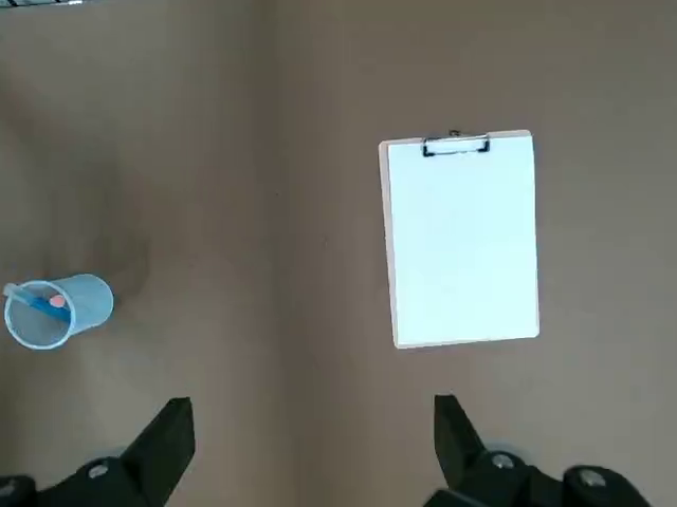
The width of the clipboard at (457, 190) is 23cm.
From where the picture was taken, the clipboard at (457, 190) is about 60cm away.
